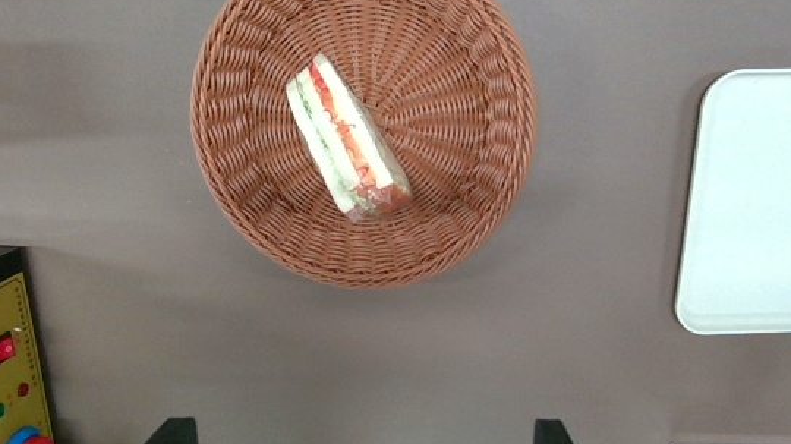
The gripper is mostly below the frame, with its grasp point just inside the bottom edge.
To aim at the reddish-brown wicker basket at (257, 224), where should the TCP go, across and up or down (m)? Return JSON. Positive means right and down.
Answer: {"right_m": -0.127, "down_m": -0.011}
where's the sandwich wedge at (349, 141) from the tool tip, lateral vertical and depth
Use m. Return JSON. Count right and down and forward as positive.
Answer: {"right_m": -0.035, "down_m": -0.085, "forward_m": 0.297}
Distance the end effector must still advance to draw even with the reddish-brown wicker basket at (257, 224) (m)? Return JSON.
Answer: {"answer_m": 0.361}
